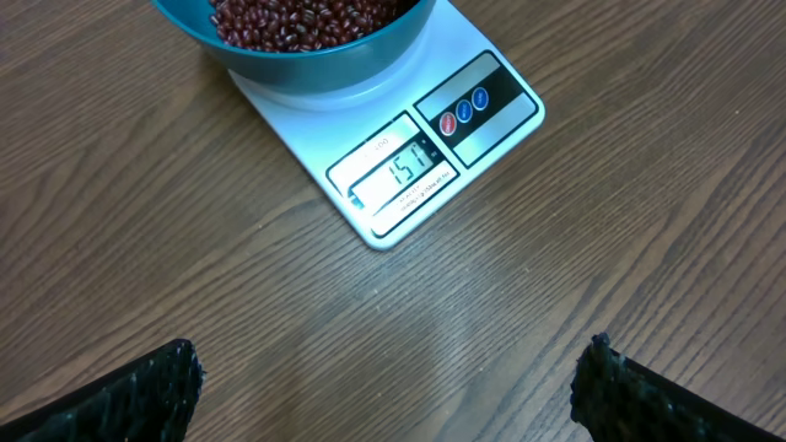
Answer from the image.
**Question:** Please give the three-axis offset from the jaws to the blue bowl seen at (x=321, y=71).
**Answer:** left: 1.4 inches, up: 2.1 inches, forward: 5.5 inches

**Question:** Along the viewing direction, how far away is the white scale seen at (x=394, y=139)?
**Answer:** 10.1 inches

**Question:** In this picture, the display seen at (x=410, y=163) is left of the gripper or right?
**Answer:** right

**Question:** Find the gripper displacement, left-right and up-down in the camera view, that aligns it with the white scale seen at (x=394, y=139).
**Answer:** right: 0.0 inches, up: 0.3 inches

